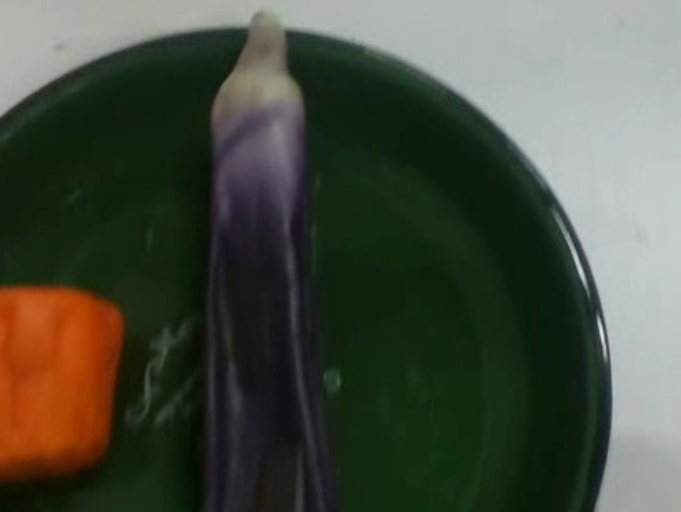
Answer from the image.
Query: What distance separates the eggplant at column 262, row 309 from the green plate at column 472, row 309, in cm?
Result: Just about 7 cm.
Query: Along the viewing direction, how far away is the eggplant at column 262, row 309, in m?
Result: Roughly 0.29 m.
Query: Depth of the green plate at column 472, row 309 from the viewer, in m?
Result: Roughly 0.31 m from the viewpoint.
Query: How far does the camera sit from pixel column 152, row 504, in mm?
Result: It's about 302 mm away.
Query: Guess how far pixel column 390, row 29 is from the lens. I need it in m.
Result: 0.35 m.
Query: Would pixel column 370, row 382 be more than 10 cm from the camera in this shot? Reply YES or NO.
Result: YES
